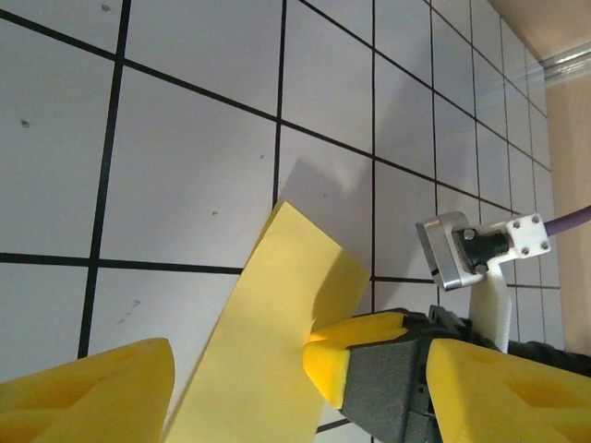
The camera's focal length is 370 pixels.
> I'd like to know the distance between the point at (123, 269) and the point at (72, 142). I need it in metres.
0.062
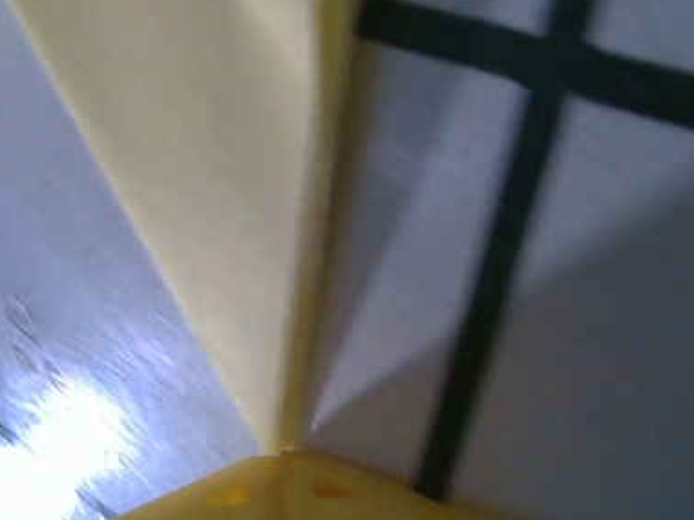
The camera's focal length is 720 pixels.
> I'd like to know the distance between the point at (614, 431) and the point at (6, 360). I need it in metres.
0.105
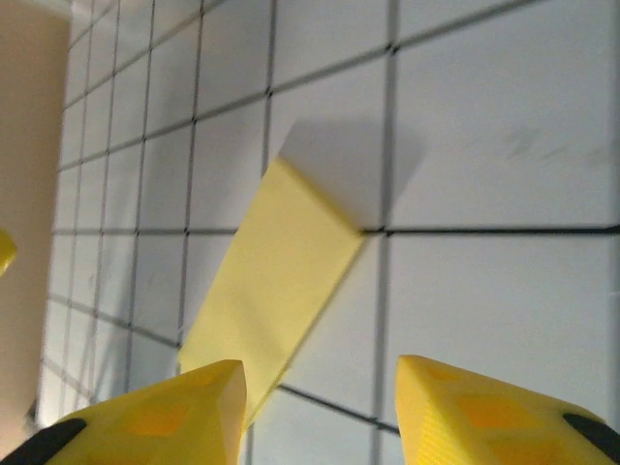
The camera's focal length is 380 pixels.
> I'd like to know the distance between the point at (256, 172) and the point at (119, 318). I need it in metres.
0.262
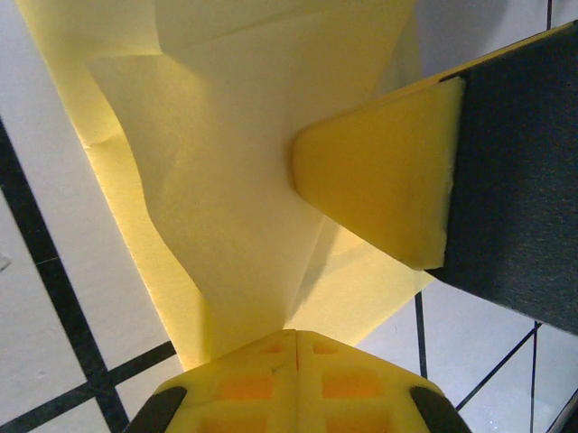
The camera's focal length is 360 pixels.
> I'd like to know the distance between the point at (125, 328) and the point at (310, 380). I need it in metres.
0.039
